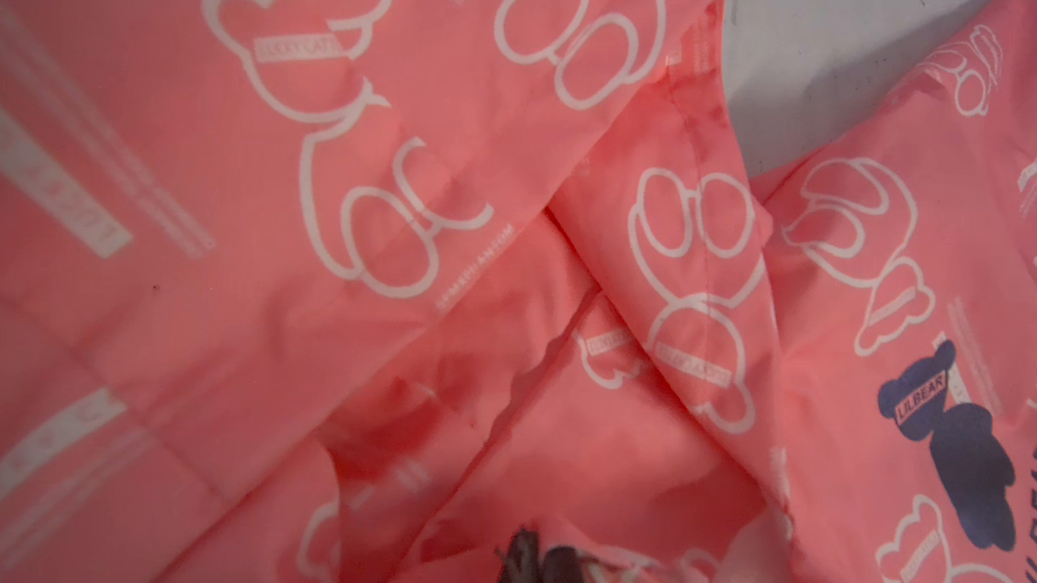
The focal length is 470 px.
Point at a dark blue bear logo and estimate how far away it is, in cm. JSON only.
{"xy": [973, 464], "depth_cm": 15.5}
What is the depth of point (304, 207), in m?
0.099
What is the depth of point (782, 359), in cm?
13.1
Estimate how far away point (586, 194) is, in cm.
12.1
